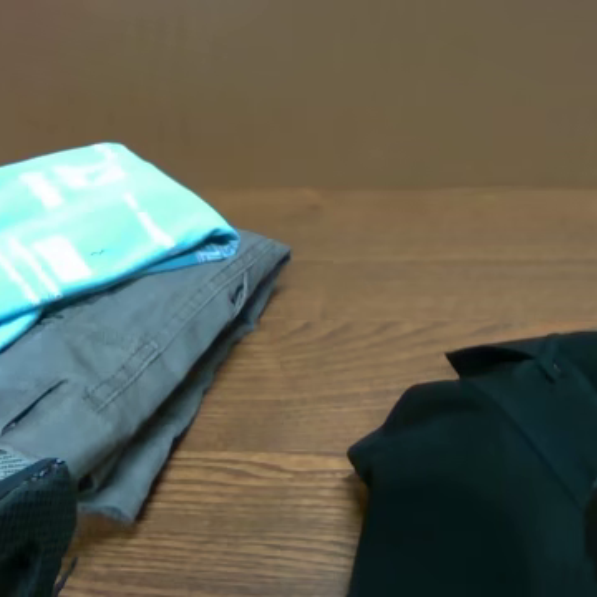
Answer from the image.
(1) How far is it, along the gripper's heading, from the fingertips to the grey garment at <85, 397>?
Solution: about 0.127 m
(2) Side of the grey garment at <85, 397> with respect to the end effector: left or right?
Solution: left
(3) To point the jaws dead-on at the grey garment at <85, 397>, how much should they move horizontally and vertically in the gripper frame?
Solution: left 0.112 m; down 0.074 m
